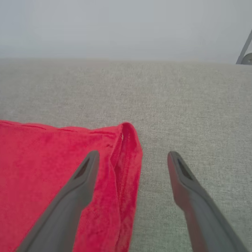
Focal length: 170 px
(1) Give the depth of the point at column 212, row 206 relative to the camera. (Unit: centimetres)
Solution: The camera is 6.9 centimetres from the point at column 212, row 206.
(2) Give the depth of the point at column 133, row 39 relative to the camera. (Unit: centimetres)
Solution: The camera is 41.4 centimetres from the point at column 133, row 39.
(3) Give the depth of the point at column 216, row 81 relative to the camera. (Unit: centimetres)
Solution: The camera is 24.6 centimetres from the point at column 216, row 81.
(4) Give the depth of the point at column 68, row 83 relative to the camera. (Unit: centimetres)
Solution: The camera is 25.7 centimetres from the point at column 68, row 83.
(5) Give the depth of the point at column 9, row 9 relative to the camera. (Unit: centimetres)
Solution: The camera is 39.8 centimetres from the point at column 9, row 9.
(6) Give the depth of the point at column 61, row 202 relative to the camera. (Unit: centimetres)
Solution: The camera is 7.1 centimetres from the point at column 61, row 202.
